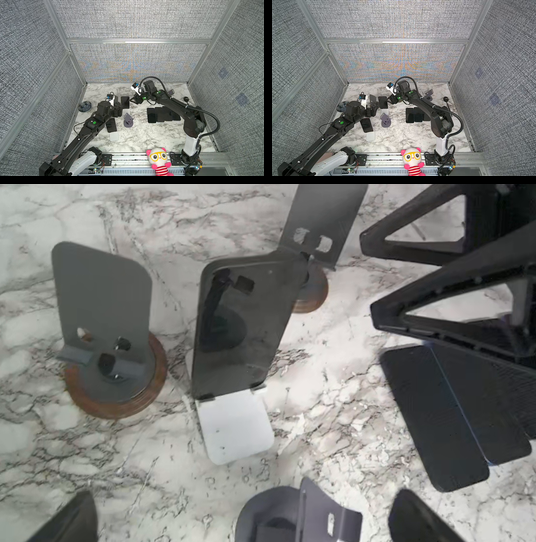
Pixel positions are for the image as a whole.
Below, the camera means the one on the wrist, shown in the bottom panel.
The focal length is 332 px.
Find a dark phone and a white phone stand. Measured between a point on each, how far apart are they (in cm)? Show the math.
Dark phone: pixel (241, 324), depth ≈ 23.7 cm
White phone stand: pixel (236, 427), depth ≈ 31.8 cm
Difference in the image plane ≈ 9.3 cm
Depth difference = 31.8 - 23.7 = 8.1 cm
Total distance = √(difference in the image plane² + depth difference²) = √(9.3² + 8.1²) = 12.3 cm
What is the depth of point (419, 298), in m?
0.155
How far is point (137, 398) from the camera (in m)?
0.314
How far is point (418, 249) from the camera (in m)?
0.212
